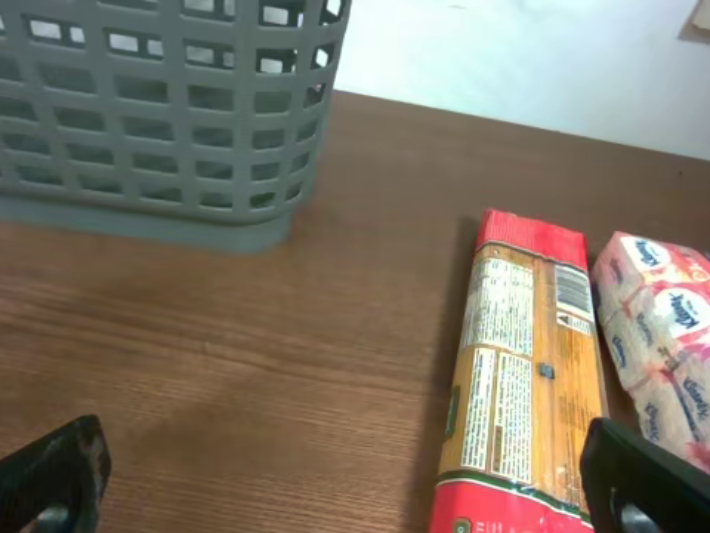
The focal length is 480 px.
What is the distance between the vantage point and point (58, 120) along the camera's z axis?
0.827ft

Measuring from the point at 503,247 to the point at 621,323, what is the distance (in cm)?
9.0

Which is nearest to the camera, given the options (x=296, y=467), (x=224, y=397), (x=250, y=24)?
(x=250, y=24)

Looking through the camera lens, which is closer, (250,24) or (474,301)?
(250,24)

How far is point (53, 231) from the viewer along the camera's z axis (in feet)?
1.073

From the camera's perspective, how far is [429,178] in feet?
1.526

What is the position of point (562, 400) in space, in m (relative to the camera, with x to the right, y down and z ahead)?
(0.111, 0.072, 0.258)

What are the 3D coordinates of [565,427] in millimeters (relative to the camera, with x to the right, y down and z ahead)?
(107, 82, 246)

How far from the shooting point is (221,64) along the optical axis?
0.775 ft

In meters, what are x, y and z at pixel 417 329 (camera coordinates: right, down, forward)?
(0.041, 0.041, 0.317)

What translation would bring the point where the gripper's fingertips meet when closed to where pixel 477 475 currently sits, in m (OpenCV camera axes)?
(0.056, 0.058, 0.118)

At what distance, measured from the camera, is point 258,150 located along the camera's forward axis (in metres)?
0.270

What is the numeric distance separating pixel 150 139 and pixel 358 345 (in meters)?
0.169

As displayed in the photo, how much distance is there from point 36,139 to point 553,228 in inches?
14.00

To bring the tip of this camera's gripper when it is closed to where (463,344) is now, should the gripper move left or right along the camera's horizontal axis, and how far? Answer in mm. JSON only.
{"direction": "right", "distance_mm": 66}

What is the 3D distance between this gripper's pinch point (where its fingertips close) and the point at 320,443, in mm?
163

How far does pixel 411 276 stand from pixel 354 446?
5.63 inches

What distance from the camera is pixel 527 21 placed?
521 millimetres

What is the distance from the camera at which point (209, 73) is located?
0.232m

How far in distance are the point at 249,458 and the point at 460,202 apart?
0.977 ft

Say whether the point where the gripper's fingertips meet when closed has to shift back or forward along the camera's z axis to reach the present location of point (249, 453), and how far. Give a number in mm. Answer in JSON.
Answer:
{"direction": "forward", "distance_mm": 142}

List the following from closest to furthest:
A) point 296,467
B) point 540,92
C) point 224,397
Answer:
point 296,467 < point 224,397 < point 540,92

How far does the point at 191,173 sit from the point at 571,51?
466 millimetres

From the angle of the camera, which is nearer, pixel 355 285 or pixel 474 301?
pixel 474 301

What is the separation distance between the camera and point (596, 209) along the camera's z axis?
0.475m

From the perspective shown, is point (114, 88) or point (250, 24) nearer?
point (250, 24)

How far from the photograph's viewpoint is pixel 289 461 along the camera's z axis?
0.238 m
